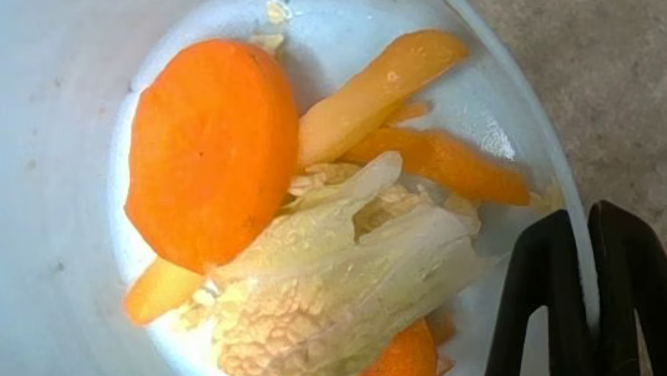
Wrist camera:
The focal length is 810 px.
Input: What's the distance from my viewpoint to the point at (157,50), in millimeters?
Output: 167mm from the camera.
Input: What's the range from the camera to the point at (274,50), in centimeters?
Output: It's 15.6cm away.
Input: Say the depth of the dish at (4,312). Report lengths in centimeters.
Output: Somewhere near 15.8cm.
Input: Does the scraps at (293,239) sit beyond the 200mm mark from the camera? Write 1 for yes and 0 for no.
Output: 0
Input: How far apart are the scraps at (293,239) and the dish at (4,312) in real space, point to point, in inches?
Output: It's about 2.2in.
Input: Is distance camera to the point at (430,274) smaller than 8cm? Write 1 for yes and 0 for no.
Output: 0
